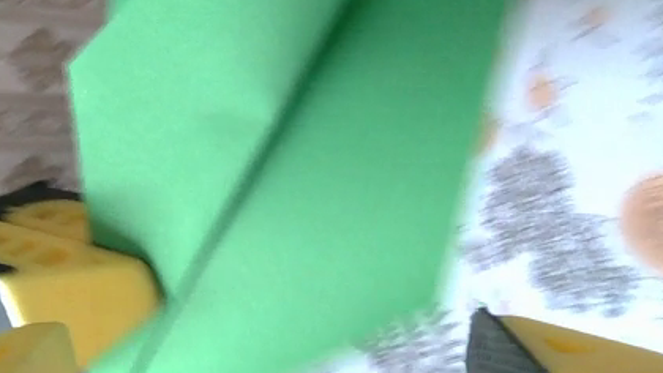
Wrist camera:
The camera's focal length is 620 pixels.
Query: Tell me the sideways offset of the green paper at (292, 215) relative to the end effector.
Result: 0.5 cm to the right
